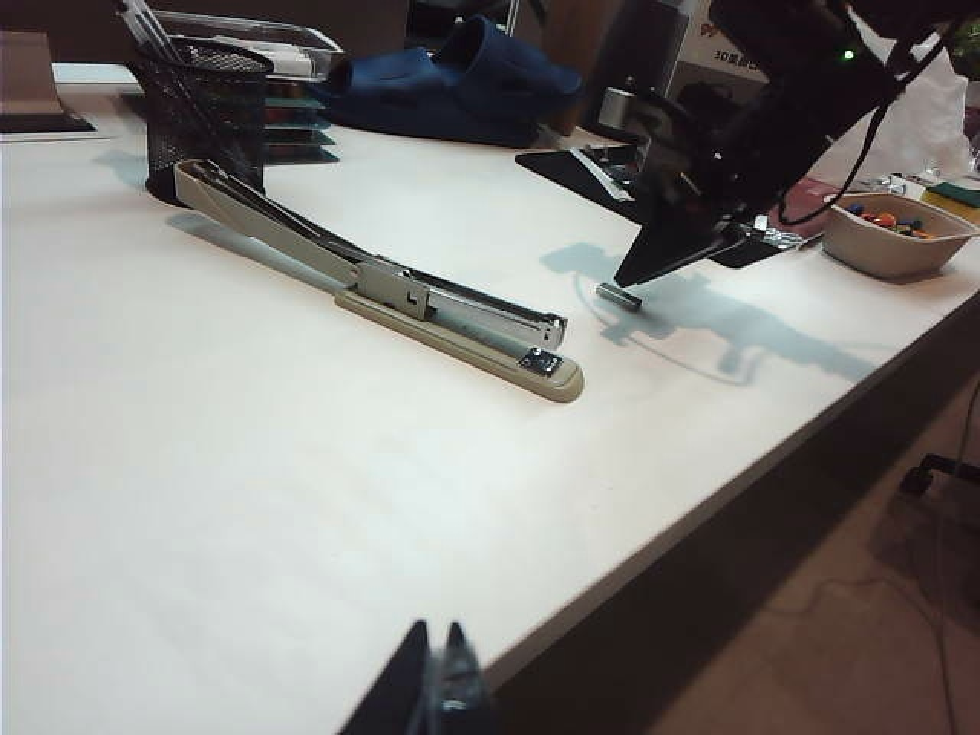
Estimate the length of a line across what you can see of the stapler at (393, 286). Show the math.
Physical span ≈ 29.0 cm
Endpoints: (176, 190), (581, 369)
Span in the image = √((581 - 176)² + (369 - 190)²) = 443 px
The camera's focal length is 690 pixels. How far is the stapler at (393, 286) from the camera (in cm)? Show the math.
Distance from the camera = focal length · physical span / span in the image = 690 · 29.0 / 443 = 45.2 cm
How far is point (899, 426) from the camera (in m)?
1.983
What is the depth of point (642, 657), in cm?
115.4
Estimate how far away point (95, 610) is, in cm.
23.4
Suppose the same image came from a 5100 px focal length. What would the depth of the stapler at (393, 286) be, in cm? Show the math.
Distance from the camera = focal length · physical span / span in the image = 5100 · 29.0 / 443 = 333.9 cm
